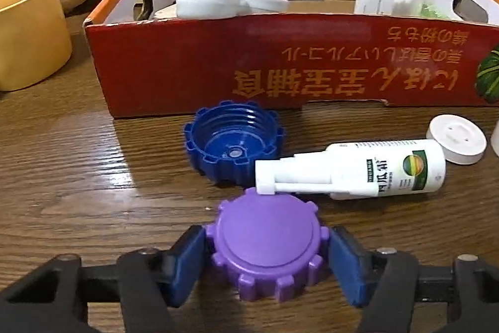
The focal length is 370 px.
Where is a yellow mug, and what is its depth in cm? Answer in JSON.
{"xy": [12, 41], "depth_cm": 24.8}
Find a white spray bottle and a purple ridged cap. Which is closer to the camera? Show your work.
White spray bottle: at (360, 168), depth ≈ 17.3 cm
Purple ridged cap: at (268, 250), depth ≈ 14.7 cm
Compare the depths: 14.7 < 17.3
Closer to the camera: purple ridged cap
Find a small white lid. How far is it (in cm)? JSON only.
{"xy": [457, 138], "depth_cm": 21.5}
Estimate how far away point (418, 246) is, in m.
0.168
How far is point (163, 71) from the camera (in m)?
0.217
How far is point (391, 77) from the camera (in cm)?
23.3
